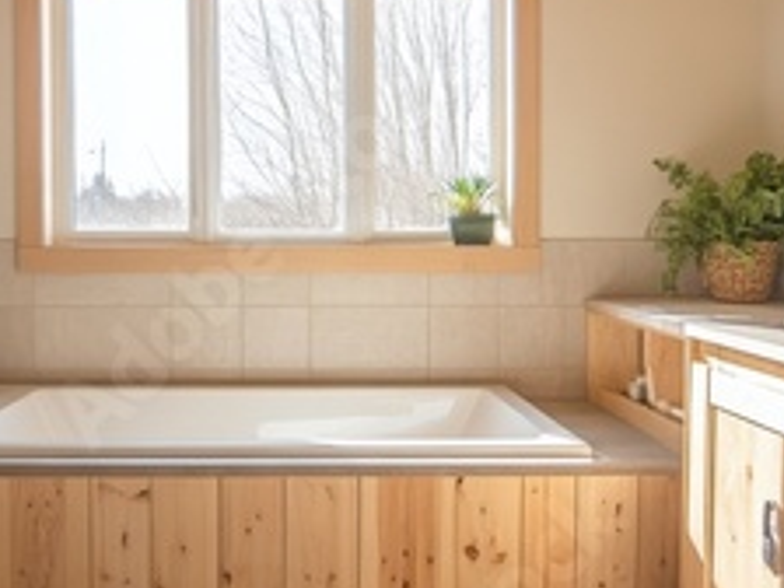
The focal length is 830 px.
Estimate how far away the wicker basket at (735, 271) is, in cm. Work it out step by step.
Edges: (700, 268), (778, 268)
Real span ≈ 22.9 cm
Span in the image = 778 - 700 = 78 px
Depth = focal length · real span / span in the image = 830 · 22.9 / 78 = 243.7 cm
